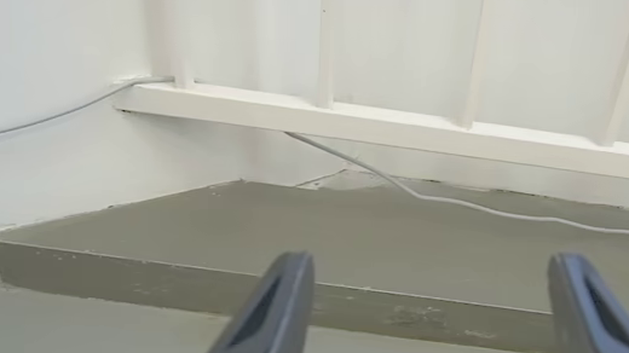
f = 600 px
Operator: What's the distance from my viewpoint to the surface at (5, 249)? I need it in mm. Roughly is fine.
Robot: 835
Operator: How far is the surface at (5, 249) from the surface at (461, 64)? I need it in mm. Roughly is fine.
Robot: 728
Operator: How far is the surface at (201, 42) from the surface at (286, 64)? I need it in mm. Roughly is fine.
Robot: 147
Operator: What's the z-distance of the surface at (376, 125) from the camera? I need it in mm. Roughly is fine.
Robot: 796
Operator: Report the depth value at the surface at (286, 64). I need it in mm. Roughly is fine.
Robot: 968
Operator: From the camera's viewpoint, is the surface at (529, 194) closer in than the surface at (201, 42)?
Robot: no
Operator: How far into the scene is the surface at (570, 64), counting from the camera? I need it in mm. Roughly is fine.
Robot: 954
